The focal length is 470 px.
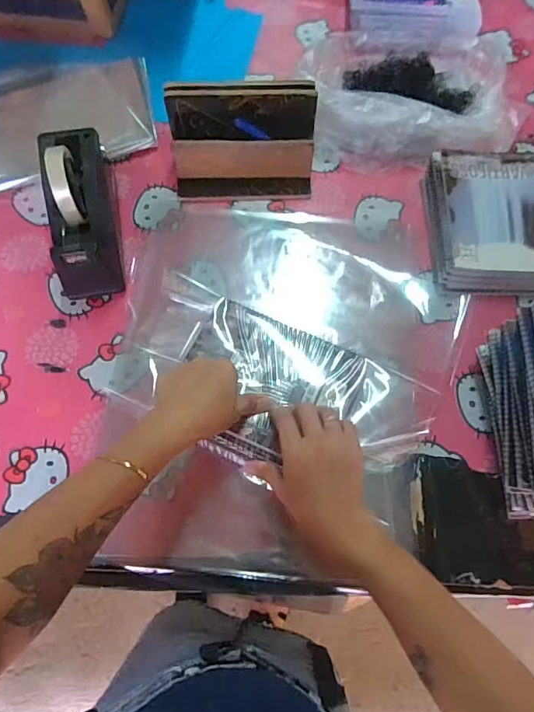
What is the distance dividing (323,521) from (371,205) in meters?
0.48

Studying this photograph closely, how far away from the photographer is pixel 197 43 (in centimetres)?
84.9

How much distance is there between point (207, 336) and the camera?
21.61 inches

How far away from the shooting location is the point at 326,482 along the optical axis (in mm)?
433

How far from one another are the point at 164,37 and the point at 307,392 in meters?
0.72

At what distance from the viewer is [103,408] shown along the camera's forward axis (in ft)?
1.91

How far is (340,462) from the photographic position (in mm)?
444

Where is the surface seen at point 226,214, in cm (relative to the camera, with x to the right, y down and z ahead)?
(-5.9, -20.5, 69.5)

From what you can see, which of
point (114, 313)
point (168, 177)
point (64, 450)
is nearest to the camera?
point (64, 450)

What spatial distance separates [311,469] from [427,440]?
201mm

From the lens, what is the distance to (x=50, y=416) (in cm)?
57.5

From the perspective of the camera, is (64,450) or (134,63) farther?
(134,63)

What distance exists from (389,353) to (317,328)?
10.0 centimetres

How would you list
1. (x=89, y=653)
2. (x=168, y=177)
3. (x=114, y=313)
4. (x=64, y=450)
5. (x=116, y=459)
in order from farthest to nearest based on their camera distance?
(x=89, y=653), (x=168, y=177), (x=114, y=313), (x=64, y=450), (x=116, y=459)

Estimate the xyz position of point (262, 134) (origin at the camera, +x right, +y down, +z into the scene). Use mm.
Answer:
(-6, -310, 676)

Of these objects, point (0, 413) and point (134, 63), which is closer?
point (0, 413)

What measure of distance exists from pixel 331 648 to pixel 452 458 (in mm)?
964

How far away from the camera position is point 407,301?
2.101ft

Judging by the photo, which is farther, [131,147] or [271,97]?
[131,147]

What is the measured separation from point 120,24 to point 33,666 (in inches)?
55.36

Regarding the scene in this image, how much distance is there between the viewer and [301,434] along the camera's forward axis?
460 millimetres

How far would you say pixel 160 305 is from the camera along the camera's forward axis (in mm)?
634

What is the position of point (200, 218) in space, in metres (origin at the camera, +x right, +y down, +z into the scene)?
(-0.096, -0.197, 0.690)
